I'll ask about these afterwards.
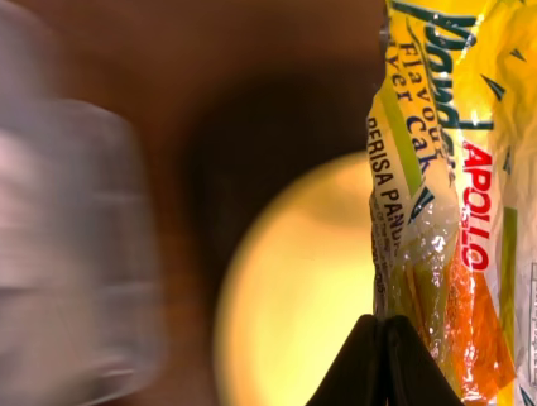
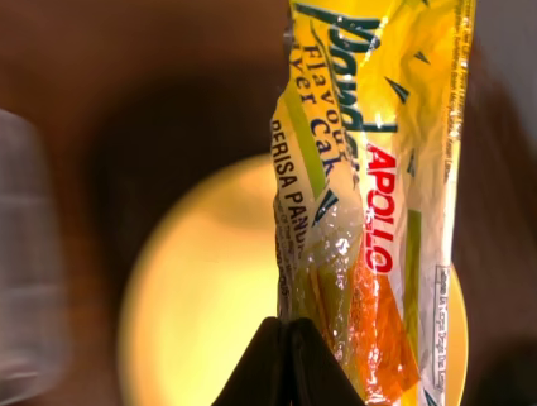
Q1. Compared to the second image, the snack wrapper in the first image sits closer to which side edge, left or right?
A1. right

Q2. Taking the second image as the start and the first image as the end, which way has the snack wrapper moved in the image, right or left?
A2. right

